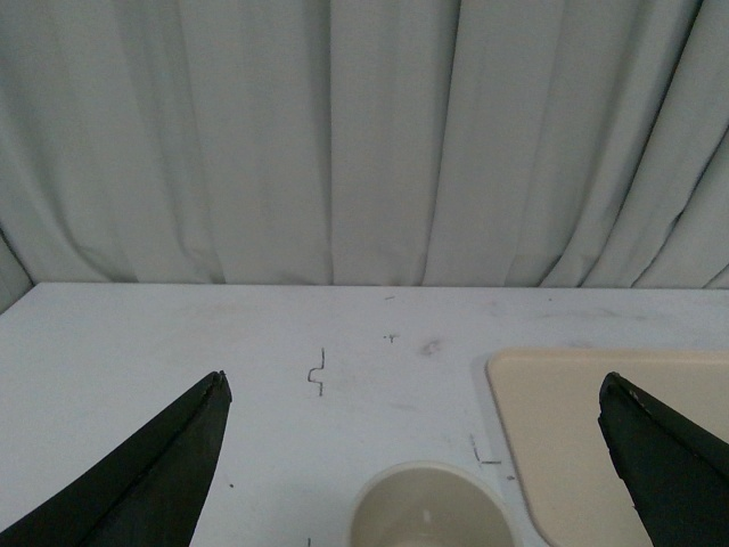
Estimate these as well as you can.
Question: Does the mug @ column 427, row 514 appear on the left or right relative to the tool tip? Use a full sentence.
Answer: To grasp the mug @ column 427, row 514, the jaws have to slide right.

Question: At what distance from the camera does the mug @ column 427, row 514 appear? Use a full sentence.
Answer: The distance between the lens and the mug @ column 427, row 514 is 29.8 cm.

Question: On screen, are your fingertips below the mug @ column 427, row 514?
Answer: No.

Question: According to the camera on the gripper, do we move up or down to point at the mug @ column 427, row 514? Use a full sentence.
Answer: To point right at the mug @ column 427, row 514, the image-frame shift for the gripper is down.

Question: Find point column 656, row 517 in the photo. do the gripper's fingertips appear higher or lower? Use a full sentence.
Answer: The gripper's fingertips are higher in the photo.

